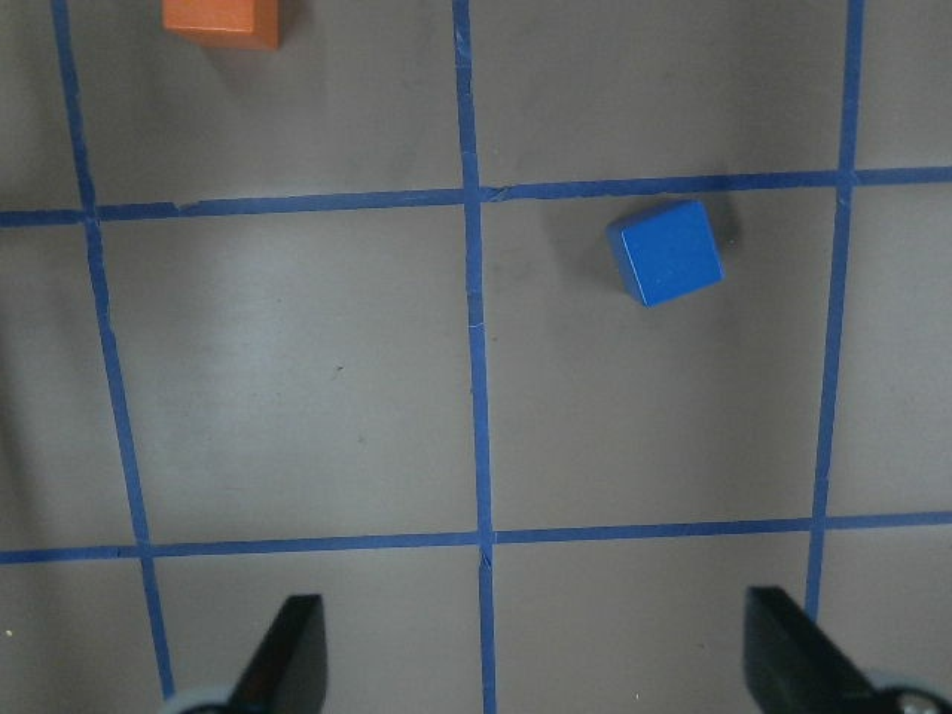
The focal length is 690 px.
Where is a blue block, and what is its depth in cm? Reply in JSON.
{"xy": [662, 246], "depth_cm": 39.8}
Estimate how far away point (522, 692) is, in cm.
52.8
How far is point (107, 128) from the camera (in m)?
0.432
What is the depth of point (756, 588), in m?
0.507
